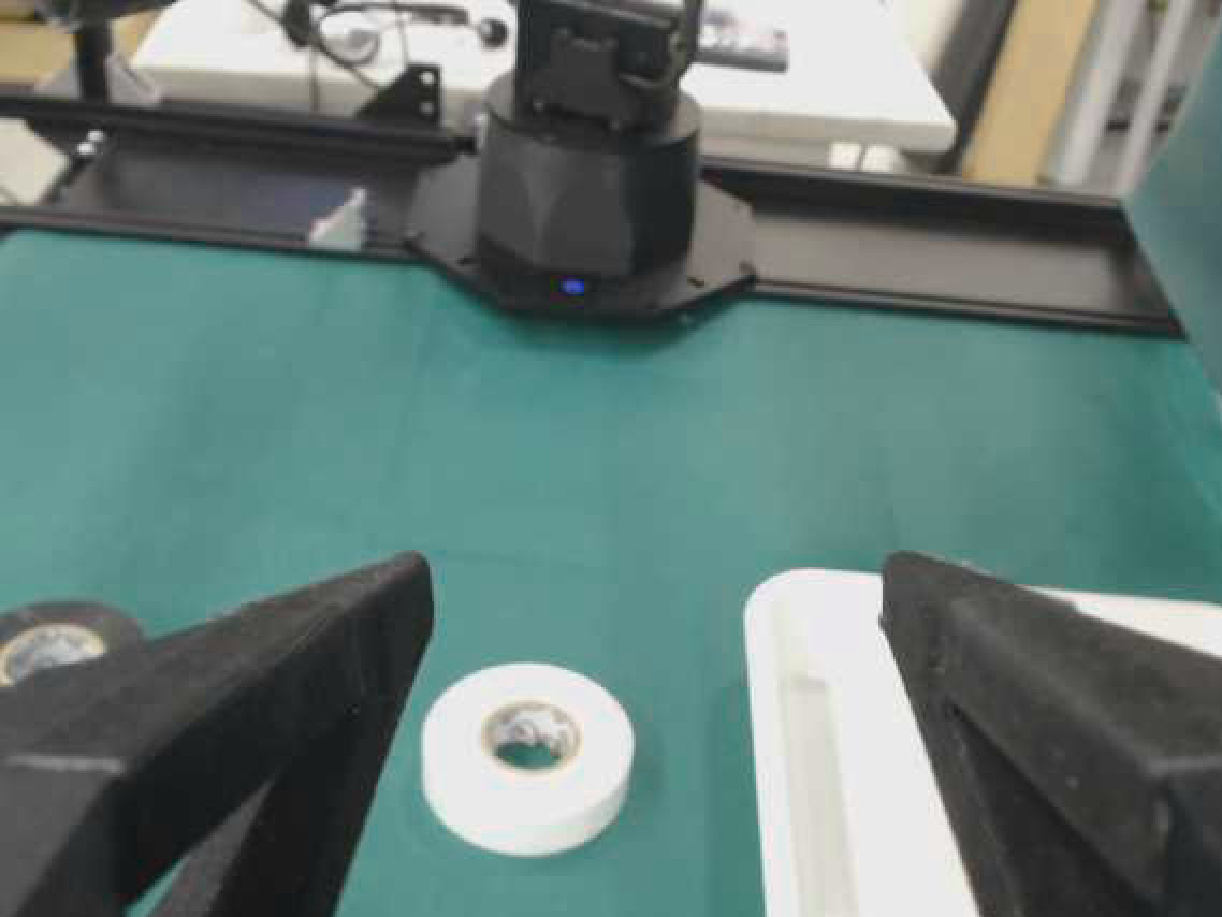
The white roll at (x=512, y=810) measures 7 cm across.
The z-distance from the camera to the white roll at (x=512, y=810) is 46 cm.
